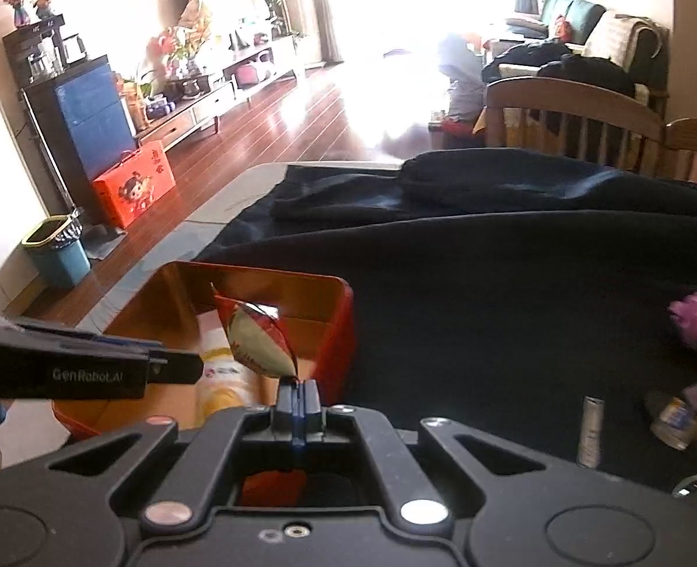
The camera sees the nail clipper near (x=591, y=430) at a depth of 0.27 meters.
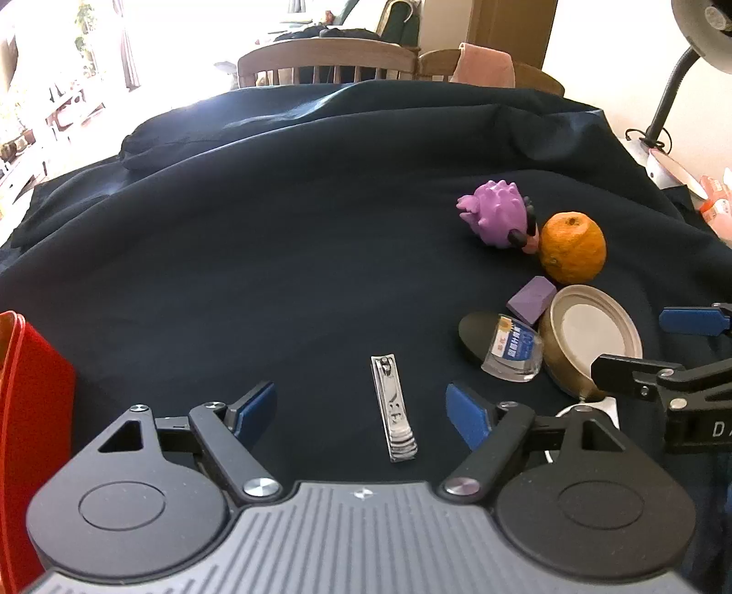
The camera sees the cloth near (x=274, y=229) at a depth of 0.23 meters.
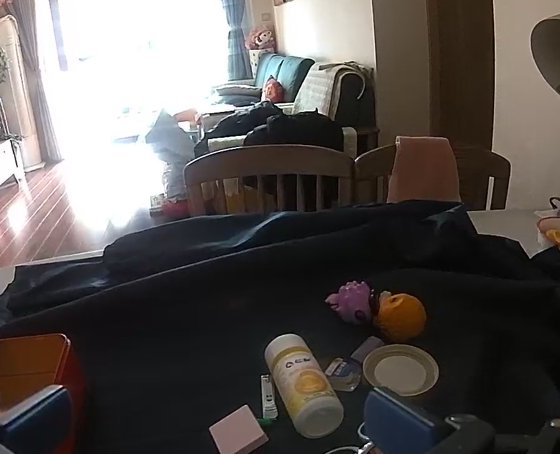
The camera sees the spot at (x=426, y=237) at a depth of 0.61 meters.
